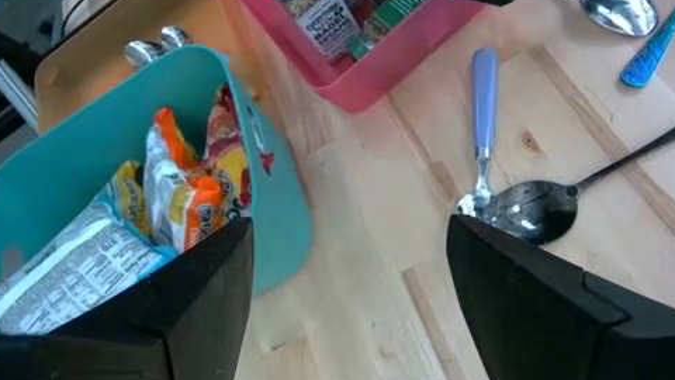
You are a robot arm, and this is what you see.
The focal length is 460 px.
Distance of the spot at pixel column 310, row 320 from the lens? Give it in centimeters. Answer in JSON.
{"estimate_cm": 37.2}
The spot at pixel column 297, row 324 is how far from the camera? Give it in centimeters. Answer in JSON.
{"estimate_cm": 37.5}
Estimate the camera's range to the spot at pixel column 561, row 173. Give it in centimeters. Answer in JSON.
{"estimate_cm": 32.7}
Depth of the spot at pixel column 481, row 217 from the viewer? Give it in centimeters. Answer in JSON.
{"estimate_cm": 32.2}
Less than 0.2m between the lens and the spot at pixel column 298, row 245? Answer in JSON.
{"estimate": false}
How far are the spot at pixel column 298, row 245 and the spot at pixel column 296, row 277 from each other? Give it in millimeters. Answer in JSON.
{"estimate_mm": 35}
